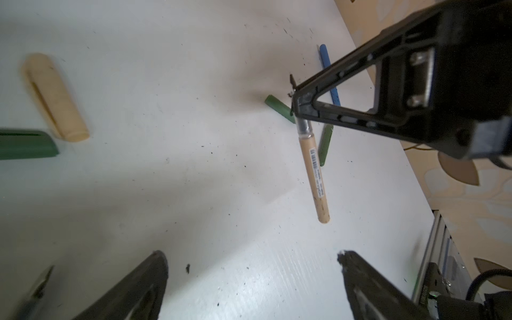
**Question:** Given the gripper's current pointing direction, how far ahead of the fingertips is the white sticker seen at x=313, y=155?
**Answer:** about 0.062 meters

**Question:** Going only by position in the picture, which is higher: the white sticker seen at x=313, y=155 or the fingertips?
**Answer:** the white sticker seen at x=313, y=155

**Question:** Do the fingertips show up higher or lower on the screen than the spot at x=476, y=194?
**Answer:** lower

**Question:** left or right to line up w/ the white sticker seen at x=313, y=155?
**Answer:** right

